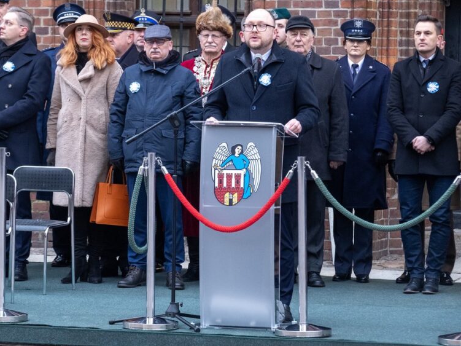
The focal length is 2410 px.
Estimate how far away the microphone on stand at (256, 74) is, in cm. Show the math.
Endpoints: (259, 55), (255, 88)
Physical size ≈ 21.3 cm
Size in pixels = √((259 - 255)² + (88 - 55)²) = 33 px
Distance from the camera = focal length × physical size / size in pixels = 2410 × 21.3 / 33 = 1555.5 cm
